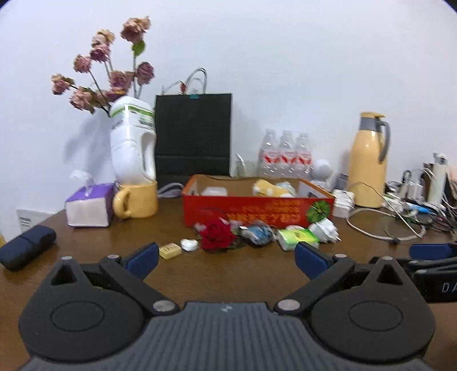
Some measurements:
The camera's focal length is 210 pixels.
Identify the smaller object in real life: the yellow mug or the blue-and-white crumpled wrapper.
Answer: blue-and-white crumpled wrapper
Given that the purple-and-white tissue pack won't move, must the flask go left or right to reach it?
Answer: left
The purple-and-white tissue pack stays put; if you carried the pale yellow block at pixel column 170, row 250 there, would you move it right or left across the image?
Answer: left
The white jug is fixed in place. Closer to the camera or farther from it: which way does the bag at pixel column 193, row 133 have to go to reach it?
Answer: closer
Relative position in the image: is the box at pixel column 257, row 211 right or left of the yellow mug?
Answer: right
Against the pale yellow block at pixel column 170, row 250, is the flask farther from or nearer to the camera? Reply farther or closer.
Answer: farther
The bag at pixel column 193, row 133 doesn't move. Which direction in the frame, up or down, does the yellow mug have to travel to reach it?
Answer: up
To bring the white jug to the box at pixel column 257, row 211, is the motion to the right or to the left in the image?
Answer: right
